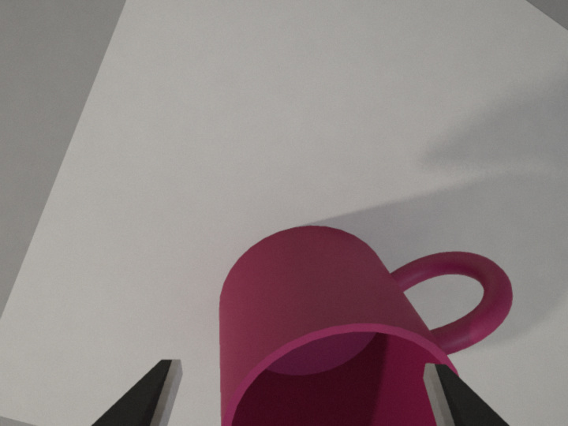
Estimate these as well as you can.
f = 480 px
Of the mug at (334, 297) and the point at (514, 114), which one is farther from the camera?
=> the point at (514, 114)
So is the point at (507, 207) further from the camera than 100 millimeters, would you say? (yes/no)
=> yes
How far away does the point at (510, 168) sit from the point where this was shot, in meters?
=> 0.218 meters
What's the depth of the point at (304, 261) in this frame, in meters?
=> 0.184 meters
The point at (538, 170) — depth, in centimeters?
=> 22.0 centimeters
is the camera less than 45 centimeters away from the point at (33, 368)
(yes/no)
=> yes
